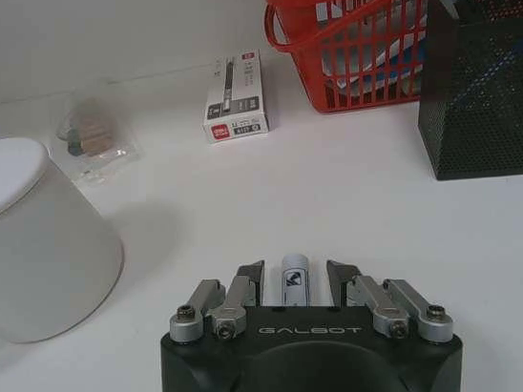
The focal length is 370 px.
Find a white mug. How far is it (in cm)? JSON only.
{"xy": [33, 233], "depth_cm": 19.5}
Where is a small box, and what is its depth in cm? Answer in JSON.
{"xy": [237, 99], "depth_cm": 36.0}
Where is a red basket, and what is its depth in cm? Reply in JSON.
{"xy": [356, 47], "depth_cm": 29.7}
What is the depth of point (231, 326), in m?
0.118
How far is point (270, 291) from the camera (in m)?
0.226
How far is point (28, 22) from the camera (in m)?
0.450
